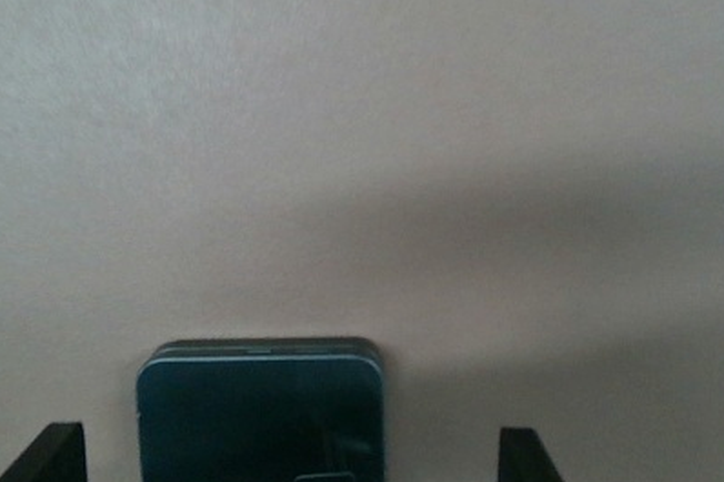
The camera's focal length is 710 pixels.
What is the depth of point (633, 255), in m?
0.213
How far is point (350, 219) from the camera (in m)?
0.214
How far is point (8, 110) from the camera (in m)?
0.214
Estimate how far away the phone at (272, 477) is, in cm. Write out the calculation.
Actual size ≈ 7.1 cm
Edge pixels: (142, 480), (384, 475)
Size in pixels = √((384 − 142)² + (480 − 475)²) = 242 px
Depth = focal length × actual size ÷ size in pixels = 710 × 7.1 ÷ 242 = 20.8 cm
